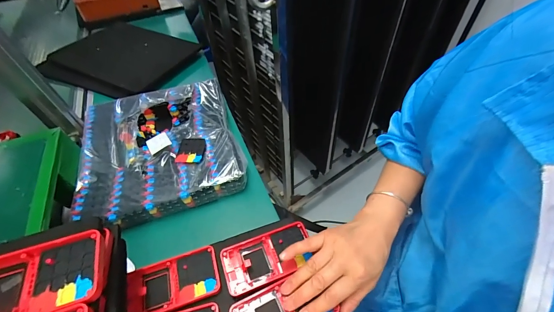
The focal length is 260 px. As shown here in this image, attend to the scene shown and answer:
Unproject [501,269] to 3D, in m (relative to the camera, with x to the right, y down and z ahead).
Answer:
(0.189, 0.096, 0.217)

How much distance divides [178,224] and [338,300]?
276 millimetres

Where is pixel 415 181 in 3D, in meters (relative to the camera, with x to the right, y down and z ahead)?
(0.215, 0.039, 0.401)

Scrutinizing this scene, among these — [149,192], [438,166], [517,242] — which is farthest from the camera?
[149,192]

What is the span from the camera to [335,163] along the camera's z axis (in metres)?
1.296

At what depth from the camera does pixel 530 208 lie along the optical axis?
0.647 ft

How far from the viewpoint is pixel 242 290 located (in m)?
0.326

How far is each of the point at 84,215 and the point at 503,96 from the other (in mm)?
537

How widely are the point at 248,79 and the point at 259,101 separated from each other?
0.080 m

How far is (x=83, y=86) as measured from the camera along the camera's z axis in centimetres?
69.7

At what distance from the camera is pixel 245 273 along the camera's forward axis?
1.138 ft

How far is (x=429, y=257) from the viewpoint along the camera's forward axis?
0.360m

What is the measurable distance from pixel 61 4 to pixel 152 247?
3.265 ft

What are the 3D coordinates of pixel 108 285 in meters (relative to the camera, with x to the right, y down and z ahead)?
(-0.161, 0.124, 0.251)

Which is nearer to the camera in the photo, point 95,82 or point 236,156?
point 236,156

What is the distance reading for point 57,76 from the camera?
0.737 m

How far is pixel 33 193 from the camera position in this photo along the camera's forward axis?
0.368 metres

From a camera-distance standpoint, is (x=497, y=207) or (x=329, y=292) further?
(x=329, y=292)

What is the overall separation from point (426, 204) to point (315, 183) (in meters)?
0.931

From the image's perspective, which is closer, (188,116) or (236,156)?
(236,156)

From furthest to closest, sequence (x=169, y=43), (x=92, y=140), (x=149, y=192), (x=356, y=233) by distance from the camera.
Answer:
(x=169, y=43) → (x=92, y=140) → (x=149, y=192) → (x=356, y=233)

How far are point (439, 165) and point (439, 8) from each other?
86.7 cm

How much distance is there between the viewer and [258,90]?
0.845 meters
